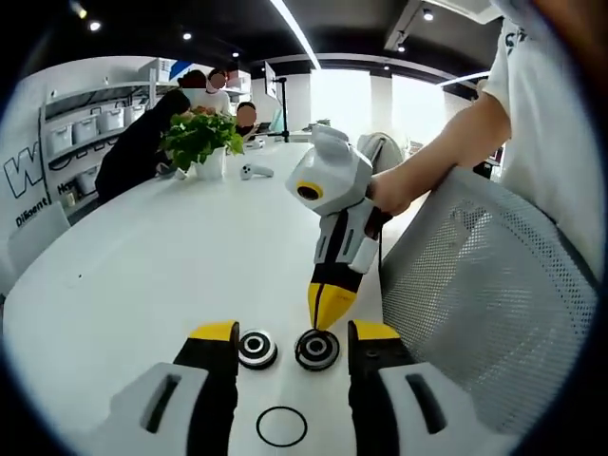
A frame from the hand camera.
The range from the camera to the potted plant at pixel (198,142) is 63.7 cm.
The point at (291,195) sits 56.1 cm from the camera.
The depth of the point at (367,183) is 18.8 cm.
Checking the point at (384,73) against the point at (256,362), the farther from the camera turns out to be the point at (384,73).
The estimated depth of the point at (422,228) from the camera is 23.9 cm.
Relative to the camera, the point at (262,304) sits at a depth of 23.8 cm.
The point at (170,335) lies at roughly 18.3 cm from the camera.
